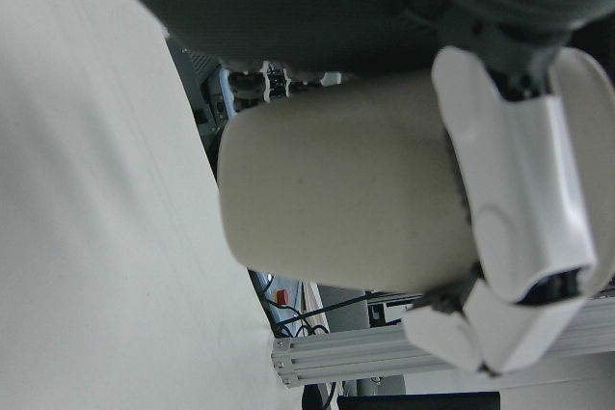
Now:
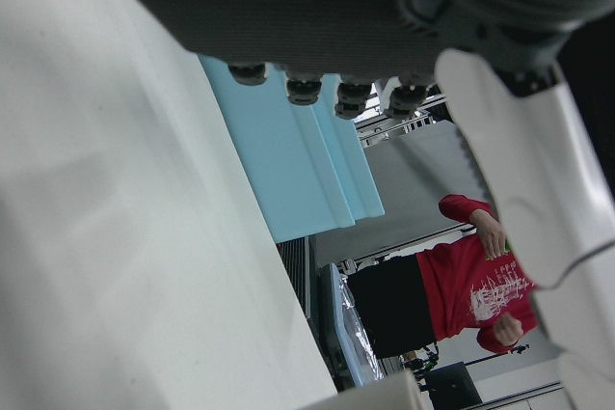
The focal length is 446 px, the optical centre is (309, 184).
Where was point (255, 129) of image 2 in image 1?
out of view
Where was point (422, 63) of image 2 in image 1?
on the gripper
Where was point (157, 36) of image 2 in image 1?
out of view
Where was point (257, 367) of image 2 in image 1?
out of view
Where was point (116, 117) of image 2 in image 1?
out of view
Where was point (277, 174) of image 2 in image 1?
out of view
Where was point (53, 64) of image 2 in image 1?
out of view
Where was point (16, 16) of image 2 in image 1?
out of view
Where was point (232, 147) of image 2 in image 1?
out of view
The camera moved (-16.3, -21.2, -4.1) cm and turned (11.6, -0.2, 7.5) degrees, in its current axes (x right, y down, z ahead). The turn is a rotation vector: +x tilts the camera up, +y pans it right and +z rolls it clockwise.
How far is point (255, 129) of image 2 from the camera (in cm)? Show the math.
In image 1: out of view, so can't triangulate
Depth by eye ≈ 44.9 cm
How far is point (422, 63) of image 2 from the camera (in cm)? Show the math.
In image 1: it moves with the camera, so can't triangulate
Depth by eye ≈ 9.0 cm
